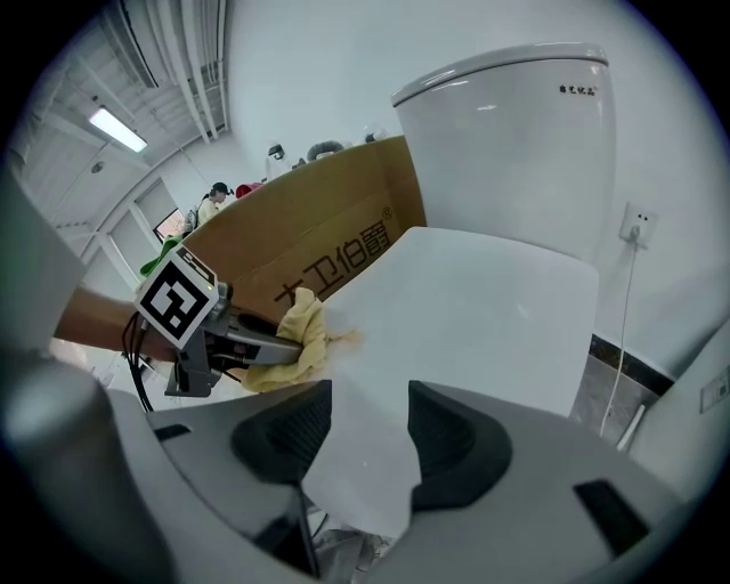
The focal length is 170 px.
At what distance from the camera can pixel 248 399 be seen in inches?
2.38

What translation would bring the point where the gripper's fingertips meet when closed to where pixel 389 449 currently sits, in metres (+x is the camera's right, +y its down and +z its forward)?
(0.029, 0.099, 0.028)

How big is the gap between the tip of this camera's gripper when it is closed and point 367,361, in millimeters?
113

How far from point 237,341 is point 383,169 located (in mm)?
478

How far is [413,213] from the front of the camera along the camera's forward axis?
49.3 cm

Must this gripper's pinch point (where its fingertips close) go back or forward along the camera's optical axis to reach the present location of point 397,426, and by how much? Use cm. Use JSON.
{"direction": "forward", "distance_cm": 4.2}

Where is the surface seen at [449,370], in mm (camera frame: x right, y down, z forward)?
(88, 80, 164)

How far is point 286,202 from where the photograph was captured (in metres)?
0.303

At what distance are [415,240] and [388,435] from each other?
33.1cm

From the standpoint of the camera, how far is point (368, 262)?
0.475m

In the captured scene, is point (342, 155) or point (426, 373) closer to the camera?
point (426, 373)

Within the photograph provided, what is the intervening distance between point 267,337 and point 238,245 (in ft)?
0.718

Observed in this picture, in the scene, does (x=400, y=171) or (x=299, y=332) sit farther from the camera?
(x=400, y=171)

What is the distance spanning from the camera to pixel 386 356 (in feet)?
0.682

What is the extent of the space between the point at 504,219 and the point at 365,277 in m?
0.279

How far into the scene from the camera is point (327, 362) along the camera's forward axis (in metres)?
0.238

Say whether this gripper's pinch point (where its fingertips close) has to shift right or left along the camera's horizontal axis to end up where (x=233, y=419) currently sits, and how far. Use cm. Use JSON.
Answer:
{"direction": "left", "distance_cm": 4.2}

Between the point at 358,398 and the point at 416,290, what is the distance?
0.171m

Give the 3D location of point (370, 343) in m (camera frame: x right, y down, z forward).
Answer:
(0.004, 0.067, 0.230)

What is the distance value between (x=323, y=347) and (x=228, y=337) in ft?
0.373

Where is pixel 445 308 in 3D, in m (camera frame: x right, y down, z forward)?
(0.103, 0.018, 0.215)

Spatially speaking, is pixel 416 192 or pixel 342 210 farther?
pixel 416 192

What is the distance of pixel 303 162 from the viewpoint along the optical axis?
0.461m

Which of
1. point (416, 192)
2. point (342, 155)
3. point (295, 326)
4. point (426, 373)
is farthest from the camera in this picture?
point (416, 192)

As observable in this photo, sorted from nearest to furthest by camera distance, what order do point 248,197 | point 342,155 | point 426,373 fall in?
1. point 426,373
2. point 248,197
3. point 342,155

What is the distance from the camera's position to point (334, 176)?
33.4 centimetres

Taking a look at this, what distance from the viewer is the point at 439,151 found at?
0.247 meters
